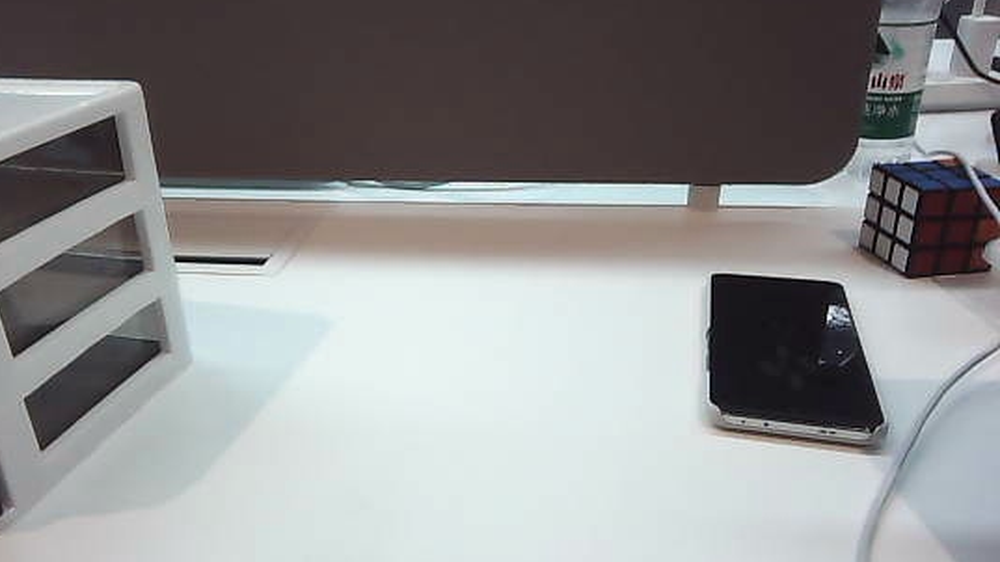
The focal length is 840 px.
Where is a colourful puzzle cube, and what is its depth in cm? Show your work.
Position in the image: (930, 213)
Opposite edges: (929, 160), (929, 276)
Size in pixels = 276 - 160 = 116 px
Actual size: about 7.6 cm
Distance = focal length * actual size / size in pixels = 840 * 7.6 / 116 = 55.0 cm
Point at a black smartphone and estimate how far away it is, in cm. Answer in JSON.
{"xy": [792, 354], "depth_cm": 44.4}
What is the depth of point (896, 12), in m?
0.701
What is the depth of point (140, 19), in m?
0.665
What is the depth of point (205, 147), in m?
0.710
